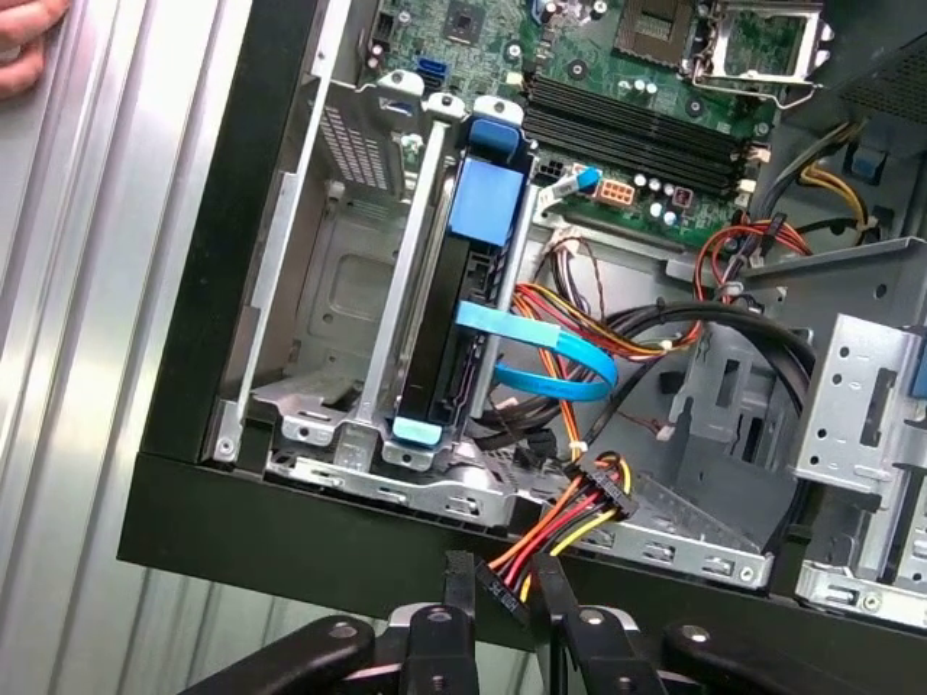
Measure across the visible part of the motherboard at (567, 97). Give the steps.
True size ≈ 24.4 cm
Endpoints: (367, 57), (766, 138)
Apparent size = √((766 − 367)² + (138 − 57)²) = 407 px
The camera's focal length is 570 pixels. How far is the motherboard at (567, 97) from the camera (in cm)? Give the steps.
Distance from the camera = focal length × true size / apparent size = 570 × 24.4 / 407 = 34.2 cm
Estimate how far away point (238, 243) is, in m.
0.176
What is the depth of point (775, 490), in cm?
26.2
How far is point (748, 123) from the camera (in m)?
0.347
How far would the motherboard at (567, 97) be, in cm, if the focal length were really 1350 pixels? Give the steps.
Distance from the camera = focal length × true size / apparent size = 1350 × 24.4 / 407 = 80.9 cm
